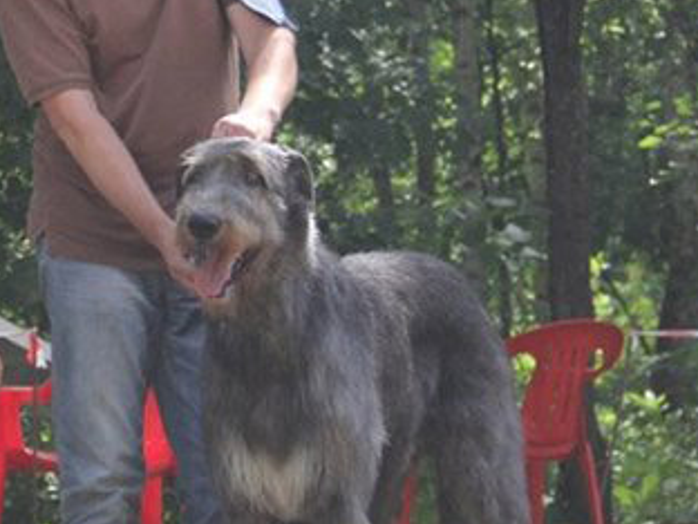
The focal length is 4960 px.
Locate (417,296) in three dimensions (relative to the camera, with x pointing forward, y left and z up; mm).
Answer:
(11421, -157, -80)

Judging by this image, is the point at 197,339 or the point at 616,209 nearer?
the point at 197,339

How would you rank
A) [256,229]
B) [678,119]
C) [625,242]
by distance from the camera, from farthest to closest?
[625,242]
[678,119]
[256,229]

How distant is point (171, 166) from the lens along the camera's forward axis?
10.8m

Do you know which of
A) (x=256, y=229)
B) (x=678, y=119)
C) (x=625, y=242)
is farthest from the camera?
(x=625, y=242)

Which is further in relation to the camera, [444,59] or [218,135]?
[444,59]

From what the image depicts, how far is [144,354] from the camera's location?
35.6 ft

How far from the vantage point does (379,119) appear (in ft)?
94.6

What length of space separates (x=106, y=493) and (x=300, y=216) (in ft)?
3.24

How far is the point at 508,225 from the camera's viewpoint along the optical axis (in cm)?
3277

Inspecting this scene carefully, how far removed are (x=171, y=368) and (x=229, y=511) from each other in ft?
2.34

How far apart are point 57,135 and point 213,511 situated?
2.99ft

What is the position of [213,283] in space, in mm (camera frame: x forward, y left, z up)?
(9819, 268, -42)

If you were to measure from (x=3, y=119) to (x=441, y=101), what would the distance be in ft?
16.7

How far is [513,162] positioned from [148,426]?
2464cm

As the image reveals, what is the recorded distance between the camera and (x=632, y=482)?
1193 inches

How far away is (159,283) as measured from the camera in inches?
426

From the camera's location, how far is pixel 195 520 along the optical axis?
11.0 m

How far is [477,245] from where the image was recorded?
30149 mm

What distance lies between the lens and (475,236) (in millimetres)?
30088

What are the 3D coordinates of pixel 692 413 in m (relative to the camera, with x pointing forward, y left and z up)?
(33.27, -2.30, -1.01)

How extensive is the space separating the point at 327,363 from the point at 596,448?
61.2 feet
